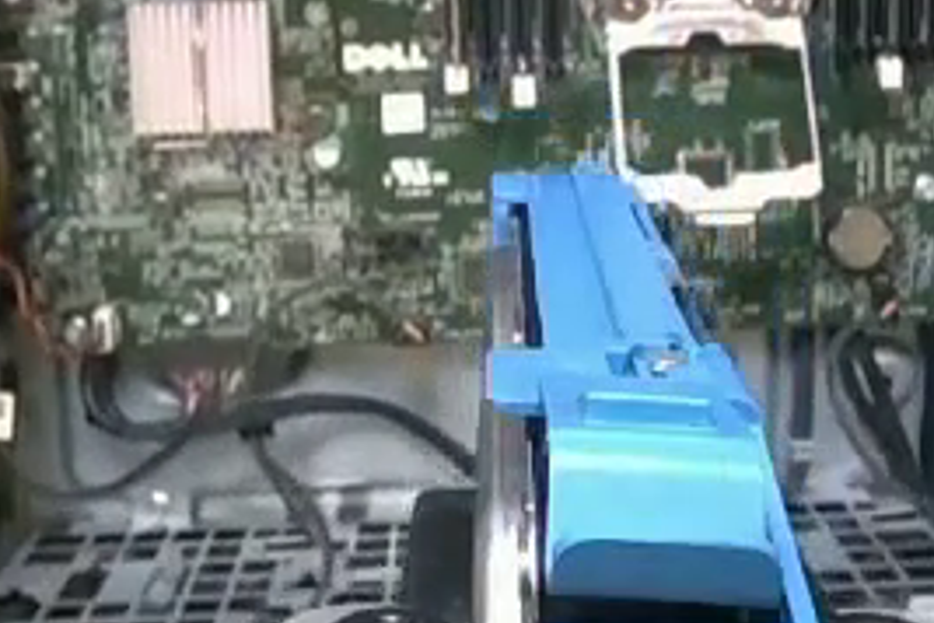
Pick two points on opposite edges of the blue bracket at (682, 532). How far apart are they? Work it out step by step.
Real span ≈ 2.0 cm
Endpoints: (542, 548), (789, 521)
Span in the image = sqrt((789 - 542)^2 + (548 - 521)^2) = 248 px
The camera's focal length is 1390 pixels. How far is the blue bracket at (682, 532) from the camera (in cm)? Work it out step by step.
Depth = focal length * real span / span in the image = 1390 * 2.0 / 248 = 11.2 cm
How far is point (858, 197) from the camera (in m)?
0.445
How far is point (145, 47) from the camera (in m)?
0.424
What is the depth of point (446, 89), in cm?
43.4
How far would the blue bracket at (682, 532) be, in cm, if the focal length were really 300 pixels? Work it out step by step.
Depth = focal length * real span / span in the image = 300 * 2.0 / 248 = 2.4 cm
